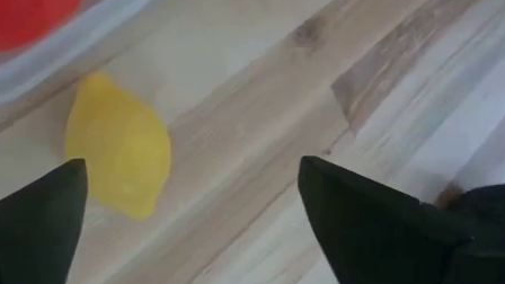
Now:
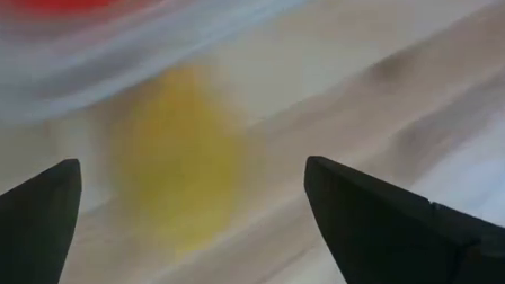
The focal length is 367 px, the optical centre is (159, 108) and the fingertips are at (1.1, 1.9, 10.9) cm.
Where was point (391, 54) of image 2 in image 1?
[310, 17]
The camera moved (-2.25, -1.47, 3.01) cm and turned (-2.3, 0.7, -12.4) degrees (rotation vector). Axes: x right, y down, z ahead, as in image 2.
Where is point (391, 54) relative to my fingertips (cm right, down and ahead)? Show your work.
In image 1: (310, 17)
Lens distortion: small
Without the rotation = (310, 17) rotated by (2.3, -0.7, 12.4) degrees = (324, 36)
Parallax in x = 324 - 391 = -67 px
Pixels from centre = 324 - 159 = 165 px
Depth = (focal length * move right - pixels from centre * move ahead) / parallax = (367 * (-2.25) - 165 * 3.01) / (-67) = (-825.75 - 496.65) / (-67) = -1322.4 / (-67) = 19.7 cm
Right of the camera = (x - centre x) * depth / focal length = (391 - 159) * 19.7 / 367 = 12.5 cm
Down from the camera = (y - centre y) * depth / focal length = (54 - 108) * 19.7 / 367 = -2.9 cm
Offset = (right, down, depth) - fingertips = (12.5, -2.9, 19.7) - (1.1, 1.9, 10.9) = (11.4, -4.8, 8.8) cm
If I closed now, would that point be between the fingertips? no
